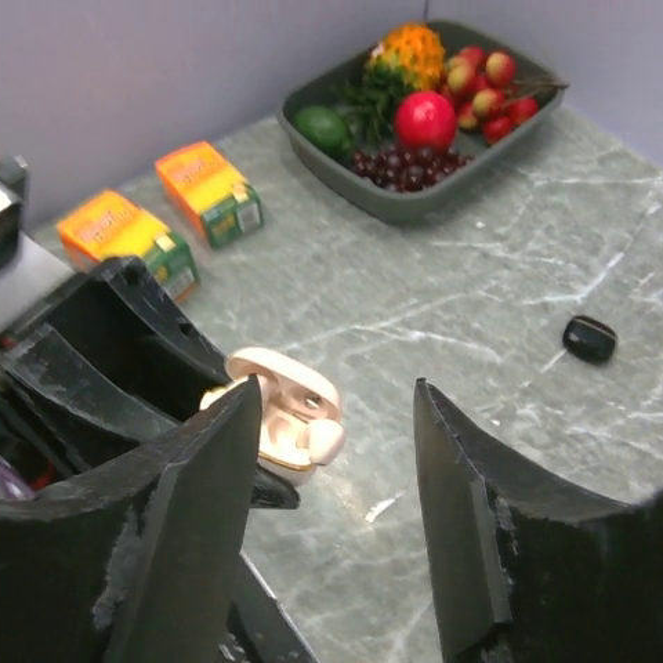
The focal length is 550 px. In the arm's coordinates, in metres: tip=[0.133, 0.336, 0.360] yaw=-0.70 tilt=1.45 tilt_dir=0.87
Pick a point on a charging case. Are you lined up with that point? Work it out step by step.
Charging case: pixel (303, 431)
Where the gripper would land if lowered vertically: (347, 584)
Error right in the picture ≈ -0.015 m
Error up in the picture ≈ 0.020 m
Picture right, in the arm's axes = (cos(yaw), sin(yaw)) = (cos(-0.70), sin(-0.70)) = (0.765, -0.644)
Picture up, in the arm's axes = (-sin(yaw), cos(yaw)) = (0.644, 0.765)
Move = error right × picture right + error up × picture up = -0.015 × (0.765, -0.644) + 0.020 × (0.644, 0.765) = (0.001, 0.025) m
Target = tip + move = (0.133, 0.336) + (0.001, 0.025) = (0.134, 0.361) m
Length of the move = √(0.001² + 0.025²) = 0.025 m
Lined up (within 0.02 m)? 0.025 ≥ 0.02, so no
